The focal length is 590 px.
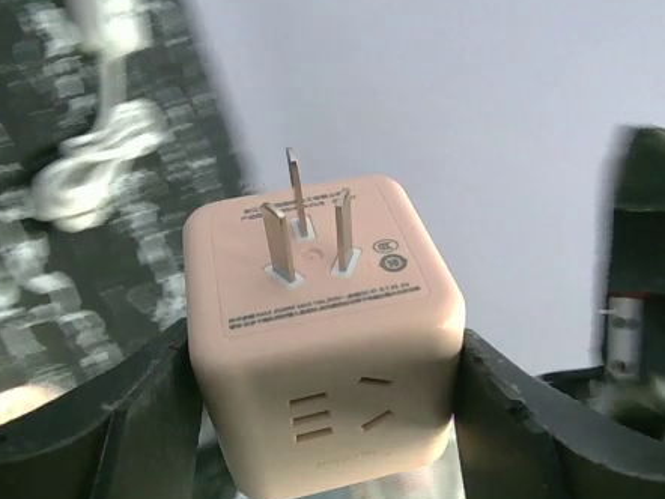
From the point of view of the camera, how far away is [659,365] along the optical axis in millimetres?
259

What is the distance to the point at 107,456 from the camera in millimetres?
79

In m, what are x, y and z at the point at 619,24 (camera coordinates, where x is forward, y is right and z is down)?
(0.668, 0.329, -0.258)

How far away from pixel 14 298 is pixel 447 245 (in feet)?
1.87

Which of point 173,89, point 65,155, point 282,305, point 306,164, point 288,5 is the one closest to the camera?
point 282,305

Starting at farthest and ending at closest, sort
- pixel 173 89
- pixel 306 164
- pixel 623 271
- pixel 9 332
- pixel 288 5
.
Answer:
1. pixel 306 164
2. pixel 288 5
3. pixel 173 89
4. pixel 9 332
5. pixel 623 271

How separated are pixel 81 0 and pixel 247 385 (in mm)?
510

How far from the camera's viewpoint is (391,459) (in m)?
0.15

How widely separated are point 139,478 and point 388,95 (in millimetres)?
715

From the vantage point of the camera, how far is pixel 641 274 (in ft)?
0.88

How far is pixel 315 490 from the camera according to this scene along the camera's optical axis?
14.9 cm

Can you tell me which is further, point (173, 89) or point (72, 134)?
point (173, 89)

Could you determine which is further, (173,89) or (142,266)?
(173,89)

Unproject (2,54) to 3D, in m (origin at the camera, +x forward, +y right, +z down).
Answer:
(0.440, -0.247, -0.146)

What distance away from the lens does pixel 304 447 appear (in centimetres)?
13.4

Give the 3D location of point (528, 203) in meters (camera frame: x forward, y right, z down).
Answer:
(0.776, 0.261, -0.061)

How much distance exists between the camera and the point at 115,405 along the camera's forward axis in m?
0.09

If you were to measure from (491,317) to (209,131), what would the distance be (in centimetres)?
47.3

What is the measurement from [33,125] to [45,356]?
179 mm

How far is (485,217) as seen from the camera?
795mm

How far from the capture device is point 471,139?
2.487 feet

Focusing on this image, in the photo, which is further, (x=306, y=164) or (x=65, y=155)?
(x=306, y=164)

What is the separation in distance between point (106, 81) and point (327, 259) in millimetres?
485
